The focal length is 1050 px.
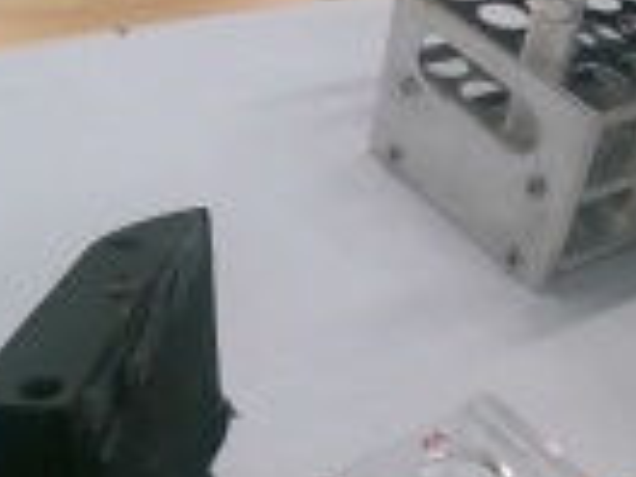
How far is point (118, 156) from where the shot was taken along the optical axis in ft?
1.311

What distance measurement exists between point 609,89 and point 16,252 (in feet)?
0.653

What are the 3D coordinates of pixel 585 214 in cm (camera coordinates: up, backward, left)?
(0.8, -35.1, -9.2)

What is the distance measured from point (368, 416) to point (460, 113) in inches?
4.74

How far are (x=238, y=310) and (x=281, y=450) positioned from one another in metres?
0.060

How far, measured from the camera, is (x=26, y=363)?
0.078 metres

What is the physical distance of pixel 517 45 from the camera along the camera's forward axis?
0.350 meters

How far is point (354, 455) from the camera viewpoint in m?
0.291

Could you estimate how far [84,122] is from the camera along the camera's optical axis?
41.7 centimetres

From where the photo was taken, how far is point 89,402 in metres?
0.074

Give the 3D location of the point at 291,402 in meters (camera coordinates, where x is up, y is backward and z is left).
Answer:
(-0.048, -0.306, 0.007)

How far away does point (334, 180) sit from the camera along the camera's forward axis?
404mm

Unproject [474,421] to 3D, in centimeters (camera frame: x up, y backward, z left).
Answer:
(-3.7, -20.6, -3.2)

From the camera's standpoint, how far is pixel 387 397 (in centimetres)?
31.1

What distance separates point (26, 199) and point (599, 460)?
0.695 ft

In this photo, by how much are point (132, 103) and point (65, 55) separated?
47mm

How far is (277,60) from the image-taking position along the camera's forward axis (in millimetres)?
477

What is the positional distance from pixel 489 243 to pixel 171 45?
186 mm
